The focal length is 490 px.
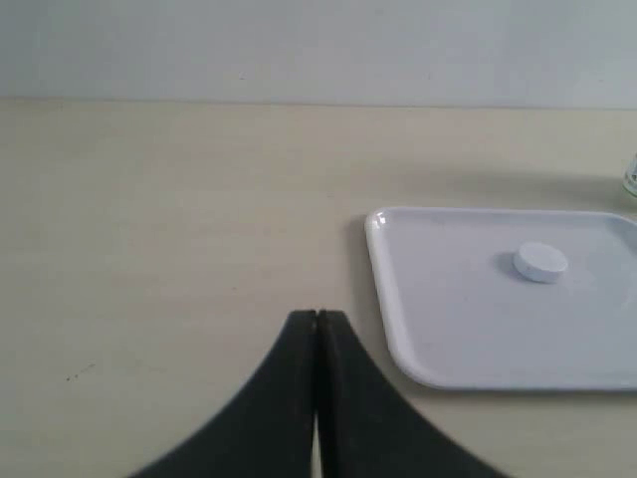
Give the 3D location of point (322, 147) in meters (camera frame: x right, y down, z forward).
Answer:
(0.008, -0.083, 0.584)

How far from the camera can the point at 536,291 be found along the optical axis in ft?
1.327

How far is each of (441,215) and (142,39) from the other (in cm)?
43.2

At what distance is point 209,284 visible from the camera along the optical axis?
39.1 cm

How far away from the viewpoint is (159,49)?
2.068ft

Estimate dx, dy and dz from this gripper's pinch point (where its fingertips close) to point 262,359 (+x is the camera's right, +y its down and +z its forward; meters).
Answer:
(-0.039, 0.066, 0.216)

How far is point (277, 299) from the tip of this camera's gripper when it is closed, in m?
0.263

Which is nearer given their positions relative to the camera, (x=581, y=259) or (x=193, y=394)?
(x=193, y=394)

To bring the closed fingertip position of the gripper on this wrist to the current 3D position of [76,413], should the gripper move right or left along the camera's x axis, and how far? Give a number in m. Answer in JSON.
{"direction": "left", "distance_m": 0.149}

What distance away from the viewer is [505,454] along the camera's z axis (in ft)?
0.954

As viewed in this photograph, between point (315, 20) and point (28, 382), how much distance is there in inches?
19.50

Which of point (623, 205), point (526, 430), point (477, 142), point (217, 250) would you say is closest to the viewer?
point (526, 430)

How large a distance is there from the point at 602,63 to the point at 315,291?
21.44 inches

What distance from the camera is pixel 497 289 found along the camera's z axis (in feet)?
1.327

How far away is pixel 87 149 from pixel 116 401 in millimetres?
355

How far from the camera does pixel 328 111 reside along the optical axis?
26.46 inches

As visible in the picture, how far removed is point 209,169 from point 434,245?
252 millimetres

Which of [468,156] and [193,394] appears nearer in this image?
[193,394]

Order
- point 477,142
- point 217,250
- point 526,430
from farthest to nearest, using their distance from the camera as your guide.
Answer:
point 477,142 > point 217,250 > point 526,430

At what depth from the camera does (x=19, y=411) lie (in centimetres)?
30.6

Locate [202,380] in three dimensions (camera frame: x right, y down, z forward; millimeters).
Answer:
(-74, 106, 320)

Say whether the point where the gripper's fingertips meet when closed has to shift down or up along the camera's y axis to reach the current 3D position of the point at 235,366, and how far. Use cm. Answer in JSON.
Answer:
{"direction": "down", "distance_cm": 6.8}

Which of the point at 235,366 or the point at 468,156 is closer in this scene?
the point at 235,366

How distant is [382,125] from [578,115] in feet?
0.915

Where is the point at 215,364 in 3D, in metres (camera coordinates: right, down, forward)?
(-0.068, 0.099, 0.330)

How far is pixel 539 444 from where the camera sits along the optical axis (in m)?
0.295

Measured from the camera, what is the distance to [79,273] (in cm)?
40.3
